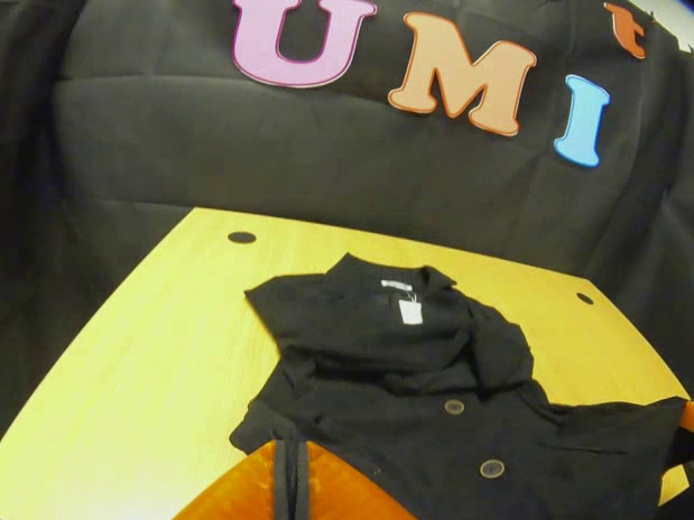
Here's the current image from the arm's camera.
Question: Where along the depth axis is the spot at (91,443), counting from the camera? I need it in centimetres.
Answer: 19.0

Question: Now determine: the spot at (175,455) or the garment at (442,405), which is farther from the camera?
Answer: garment at (442,405)

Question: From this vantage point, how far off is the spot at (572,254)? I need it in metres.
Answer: 0.867

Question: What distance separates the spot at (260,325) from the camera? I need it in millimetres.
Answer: 396

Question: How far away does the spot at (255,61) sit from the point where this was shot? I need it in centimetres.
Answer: 63.9

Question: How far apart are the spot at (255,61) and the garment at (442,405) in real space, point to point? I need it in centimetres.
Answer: 78.3

